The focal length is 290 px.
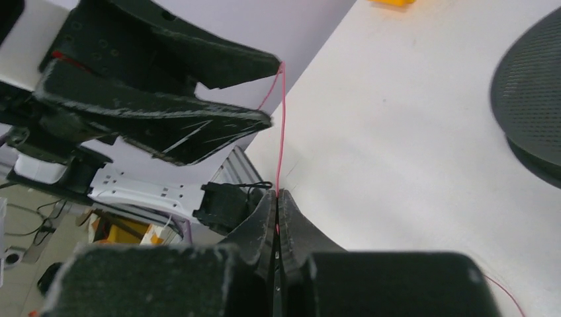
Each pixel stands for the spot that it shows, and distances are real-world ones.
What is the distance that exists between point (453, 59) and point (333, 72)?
25.8 centimetres

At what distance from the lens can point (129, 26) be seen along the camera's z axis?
0.183 metres

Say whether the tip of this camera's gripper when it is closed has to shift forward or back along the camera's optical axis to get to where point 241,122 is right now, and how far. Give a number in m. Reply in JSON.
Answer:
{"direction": "forward", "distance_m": 0.025}

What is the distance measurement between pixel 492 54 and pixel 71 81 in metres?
0.477

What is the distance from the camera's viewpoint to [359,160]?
47.5cm

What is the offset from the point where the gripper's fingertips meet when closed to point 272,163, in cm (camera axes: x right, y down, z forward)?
(-1.7, -1.2, 50.3)

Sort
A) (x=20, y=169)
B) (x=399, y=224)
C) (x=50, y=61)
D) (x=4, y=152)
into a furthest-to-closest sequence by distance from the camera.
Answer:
1. (x=4, y=152)
2. (x=20, y=169)
3. (x=399, y=224)
4. (x=50, y=61)

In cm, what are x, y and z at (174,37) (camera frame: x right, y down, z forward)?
(-6.9, -8.0, 18.3)

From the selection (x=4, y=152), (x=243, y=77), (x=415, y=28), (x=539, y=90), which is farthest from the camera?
(x=4, y=152)

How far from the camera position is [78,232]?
305.7 cm

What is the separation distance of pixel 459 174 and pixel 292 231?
342mm

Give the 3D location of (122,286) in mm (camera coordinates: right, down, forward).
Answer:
(-17, 13, 30)

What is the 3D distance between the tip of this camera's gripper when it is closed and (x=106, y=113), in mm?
103

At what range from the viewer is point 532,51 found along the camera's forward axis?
0.952 ft

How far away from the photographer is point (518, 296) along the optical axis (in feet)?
0.876

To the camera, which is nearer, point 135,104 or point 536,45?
point 135,104

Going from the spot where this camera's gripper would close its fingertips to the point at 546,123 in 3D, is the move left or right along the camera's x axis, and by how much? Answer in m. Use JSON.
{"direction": "right", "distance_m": 0.241}

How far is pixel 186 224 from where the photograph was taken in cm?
83.9

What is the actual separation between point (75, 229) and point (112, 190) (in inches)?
128.91

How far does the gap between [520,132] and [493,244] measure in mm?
119

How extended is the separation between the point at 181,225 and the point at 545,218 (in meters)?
0.814

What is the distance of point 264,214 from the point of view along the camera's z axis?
0.344 feet

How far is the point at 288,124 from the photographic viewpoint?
0.674m

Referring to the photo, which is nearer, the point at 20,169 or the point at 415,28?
the point at 20,169

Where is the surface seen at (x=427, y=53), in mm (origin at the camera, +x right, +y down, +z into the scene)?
(242, -178, 468)

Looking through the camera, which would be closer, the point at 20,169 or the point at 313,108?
the point at 20,169

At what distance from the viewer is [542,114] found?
261 mm
